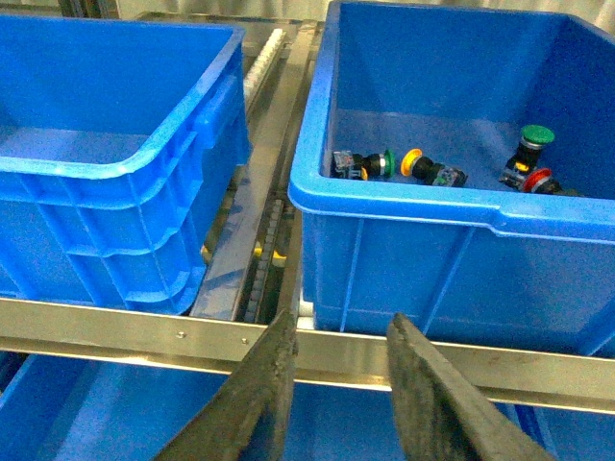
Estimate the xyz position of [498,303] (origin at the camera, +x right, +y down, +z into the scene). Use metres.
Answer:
(0.141, 0.050, 0.282)

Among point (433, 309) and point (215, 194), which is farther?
point (215, 194)

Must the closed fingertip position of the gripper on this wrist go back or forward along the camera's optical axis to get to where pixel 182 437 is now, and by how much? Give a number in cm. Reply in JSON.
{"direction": "back", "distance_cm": 4.1}

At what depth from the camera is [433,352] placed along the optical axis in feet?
0.264

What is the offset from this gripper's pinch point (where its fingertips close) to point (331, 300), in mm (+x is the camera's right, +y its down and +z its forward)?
(9, 29, 198)

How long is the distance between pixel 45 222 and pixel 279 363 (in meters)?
0.257

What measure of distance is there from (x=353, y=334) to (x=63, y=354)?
25.8 centimetres

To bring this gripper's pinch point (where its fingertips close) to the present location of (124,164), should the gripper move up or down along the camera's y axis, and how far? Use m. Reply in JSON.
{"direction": "up", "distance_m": 0.066}

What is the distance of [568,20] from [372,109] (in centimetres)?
30.8

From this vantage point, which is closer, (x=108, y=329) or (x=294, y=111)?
(x=108, y=329)

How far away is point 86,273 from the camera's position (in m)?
0.309

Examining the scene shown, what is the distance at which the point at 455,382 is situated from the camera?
0.236ft

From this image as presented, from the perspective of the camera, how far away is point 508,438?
0.201ft

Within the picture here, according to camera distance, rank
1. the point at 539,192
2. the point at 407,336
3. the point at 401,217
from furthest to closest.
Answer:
the point at 539,192, the point at 401,217, the point at 407,336

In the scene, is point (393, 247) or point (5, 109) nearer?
point (393, 247)

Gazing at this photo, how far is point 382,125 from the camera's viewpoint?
66.7cm

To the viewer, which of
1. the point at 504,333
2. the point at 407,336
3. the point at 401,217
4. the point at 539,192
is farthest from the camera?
the point at 539,192

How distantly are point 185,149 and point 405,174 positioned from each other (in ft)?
1.090

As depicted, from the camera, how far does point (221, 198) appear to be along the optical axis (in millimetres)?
444

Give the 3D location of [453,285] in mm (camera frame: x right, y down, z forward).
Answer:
(102, 35, 270)

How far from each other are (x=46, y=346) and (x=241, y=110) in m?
0.321

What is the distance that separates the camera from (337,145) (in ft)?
2.003

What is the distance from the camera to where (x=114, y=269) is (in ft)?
0.989

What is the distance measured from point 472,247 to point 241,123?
33.1cm

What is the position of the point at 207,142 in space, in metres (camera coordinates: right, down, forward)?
(-0.088, -0.082, 0.336)

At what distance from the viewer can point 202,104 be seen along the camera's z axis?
0.336 meters

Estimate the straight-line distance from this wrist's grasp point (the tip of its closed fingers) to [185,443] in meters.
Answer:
0.052
